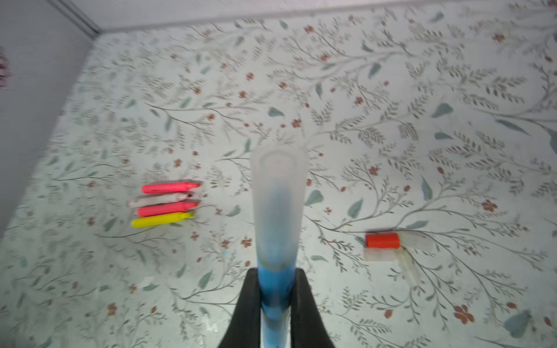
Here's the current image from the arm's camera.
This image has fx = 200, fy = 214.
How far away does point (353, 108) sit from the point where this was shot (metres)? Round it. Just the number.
0.32
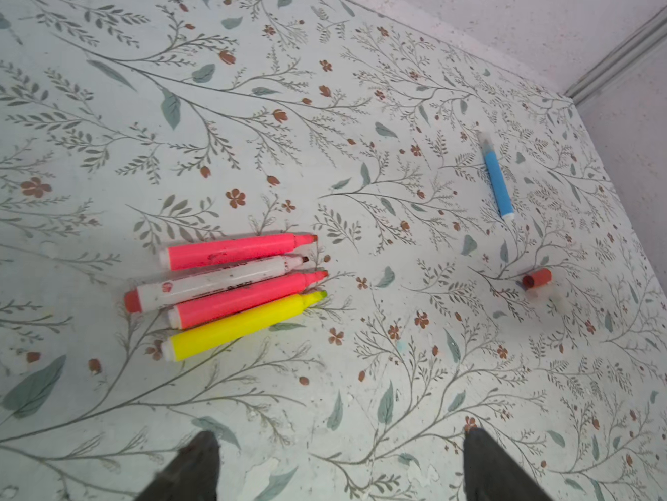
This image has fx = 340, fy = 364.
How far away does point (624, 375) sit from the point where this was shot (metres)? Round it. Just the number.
0.42
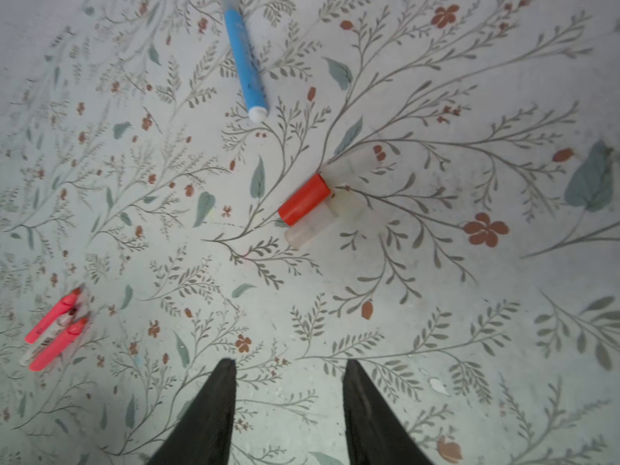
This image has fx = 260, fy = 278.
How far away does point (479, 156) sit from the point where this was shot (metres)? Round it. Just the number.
0.16
